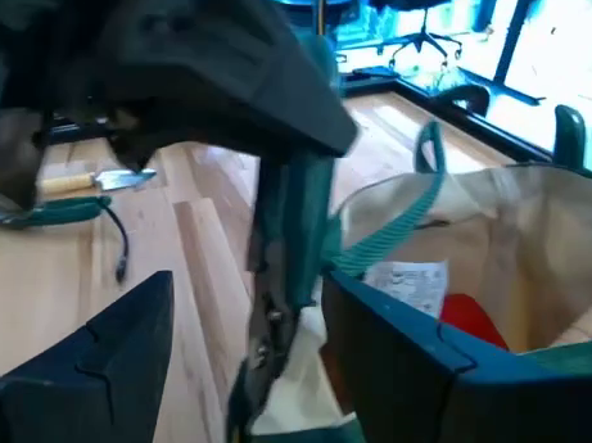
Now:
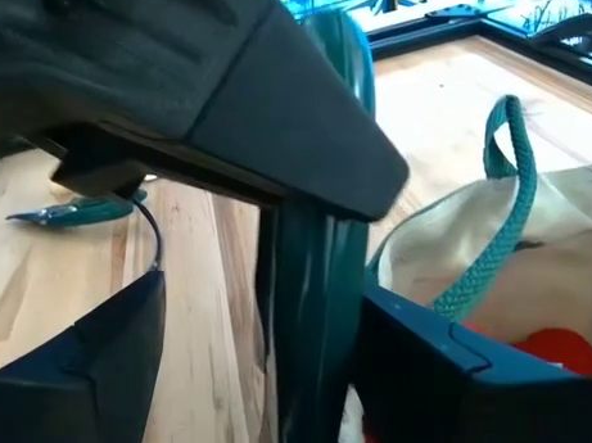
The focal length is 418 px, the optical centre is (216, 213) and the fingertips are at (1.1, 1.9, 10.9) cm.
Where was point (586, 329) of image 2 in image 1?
[477, 294]
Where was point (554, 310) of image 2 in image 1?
[456, 278]
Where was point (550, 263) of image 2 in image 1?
[454, 239]
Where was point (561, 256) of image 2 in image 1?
[461, 233]
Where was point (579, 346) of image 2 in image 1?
[475, 309]
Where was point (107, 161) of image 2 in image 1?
[171, 125]
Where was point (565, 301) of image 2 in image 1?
[464, 271]
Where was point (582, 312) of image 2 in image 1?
[474, 281]
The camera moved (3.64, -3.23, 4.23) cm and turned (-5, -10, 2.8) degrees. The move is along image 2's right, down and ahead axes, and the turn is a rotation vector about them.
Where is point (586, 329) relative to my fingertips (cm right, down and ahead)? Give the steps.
In image 1: (477, 294)
Lens distortion: small
Corrected for the turn = (477, 294) rotated by (5, 10, -2.8) degrees = (591, 249)
Disparity in y = 249 - 329 = -80 px
Pixels from centre = 249 - 213 = 36 px
Depth = (focal length × move down - pixels from centre × move ahead) / disparity = (418 × (-3.23) - 36 × 4.23) / (-80) = (-1350.14 - 152.28) / (-80) = -1502.42 / (-80) = 18.8 cm
Right of the camera ≈ 16.9 cm
Down from the camera ≈ 5.3 cm
Offset = (right, down, depth) - fingertips = (16.9, 5.3, 18.8) - (1.1, 1.9, 10.9) = (15.8, 3.4, 7.9) cm
Between the fingers? no
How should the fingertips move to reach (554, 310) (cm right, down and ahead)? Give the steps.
In image 1: (456, 278)
Lens distortion: small
Corrected for the turn = (456, 278) rotated by (5, 10, -2.8) degrees = (565, 232)
Disparity in y = 232 - 310 = -78 px
Pixels from centre = 232 - 213 = 19 px
Depth = (focal length × move down - pixels from centre × move ahead) / disparity = (418 × (-3.23) - 19 × 4.23) / (-78) = (-1350.14 - 80.37) / (-78) = -1430.51 / (-78) = 18.3 cm
Right of the camera ≈ 15.0 cm
Down from the camera ≈ 4.3 cm
Offset = (right, down, depth) - fingertips = (15.0, 4.3, 18.3) - (1.1, 1.9, 10.9) = (13.9, 2.4, 7.4) cm
Between the fingers? no
